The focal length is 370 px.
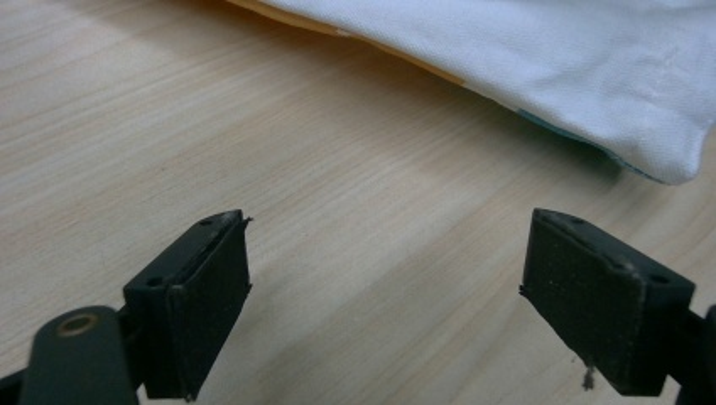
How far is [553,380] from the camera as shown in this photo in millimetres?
111

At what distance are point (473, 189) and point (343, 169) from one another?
0.049 metres

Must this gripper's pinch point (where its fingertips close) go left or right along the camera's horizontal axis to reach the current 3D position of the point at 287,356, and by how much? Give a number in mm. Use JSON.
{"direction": "left", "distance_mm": 31}

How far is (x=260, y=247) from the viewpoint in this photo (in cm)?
12.1

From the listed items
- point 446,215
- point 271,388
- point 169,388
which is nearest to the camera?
point 169,388

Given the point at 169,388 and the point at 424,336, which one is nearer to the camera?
the point at 169,388

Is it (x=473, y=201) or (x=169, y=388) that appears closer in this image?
(x=169, y=388)

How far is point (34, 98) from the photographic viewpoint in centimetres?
13.5

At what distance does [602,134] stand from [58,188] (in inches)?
7.35

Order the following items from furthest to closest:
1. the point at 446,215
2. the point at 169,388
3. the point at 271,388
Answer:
the point at 446,215, the point at 271,388, the point at 169,388

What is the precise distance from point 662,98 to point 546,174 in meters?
0.044

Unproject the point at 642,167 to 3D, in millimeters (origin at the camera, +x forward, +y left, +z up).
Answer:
(131, -104, 12)

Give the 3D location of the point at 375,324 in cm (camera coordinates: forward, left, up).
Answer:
(11.4, -0.6, -3.8)

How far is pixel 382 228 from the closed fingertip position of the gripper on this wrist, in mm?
15

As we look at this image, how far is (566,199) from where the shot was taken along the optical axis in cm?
13.9

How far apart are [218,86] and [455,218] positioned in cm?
10.5

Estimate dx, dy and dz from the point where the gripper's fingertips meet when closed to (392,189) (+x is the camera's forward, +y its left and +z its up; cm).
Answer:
(2.2, -0.3, 1.1)

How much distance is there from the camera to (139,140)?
0.433 ft

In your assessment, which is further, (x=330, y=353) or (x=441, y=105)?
(x=441, y=105)

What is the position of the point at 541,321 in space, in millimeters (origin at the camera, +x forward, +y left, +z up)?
(120, -61, -39)

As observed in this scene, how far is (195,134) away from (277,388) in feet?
0.303

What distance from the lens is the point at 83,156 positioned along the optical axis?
0.127 metres

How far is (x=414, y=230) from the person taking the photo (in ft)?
0.419

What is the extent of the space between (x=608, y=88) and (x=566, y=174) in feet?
0.112

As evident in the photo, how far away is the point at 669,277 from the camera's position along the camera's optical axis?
0.205 feet

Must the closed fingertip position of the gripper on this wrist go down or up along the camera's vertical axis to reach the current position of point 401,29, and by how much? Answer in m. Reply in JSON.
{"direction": "up", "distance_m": 0.066}

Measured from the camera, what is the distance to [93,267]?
0.371ft
